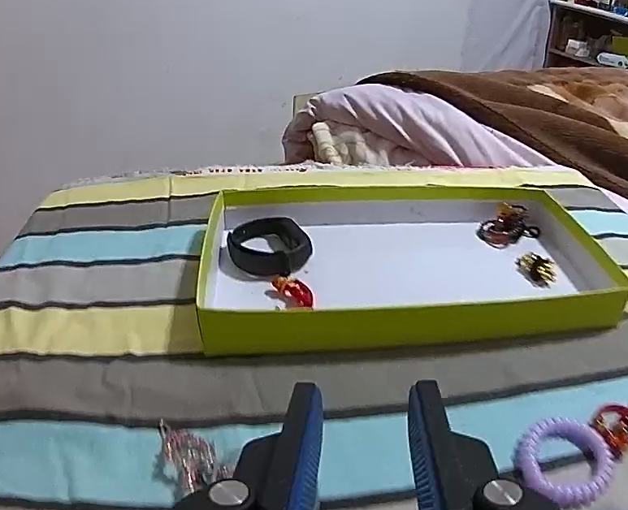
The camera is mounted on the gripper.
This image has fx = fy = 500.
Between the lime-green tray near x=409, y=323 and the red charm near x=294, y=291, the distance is 3.2 inches.
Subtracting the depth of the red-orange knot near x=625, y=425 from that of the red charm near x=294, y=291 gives 3.8 inches.
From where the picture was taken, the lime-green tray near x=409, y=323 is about 10.8 inches away.
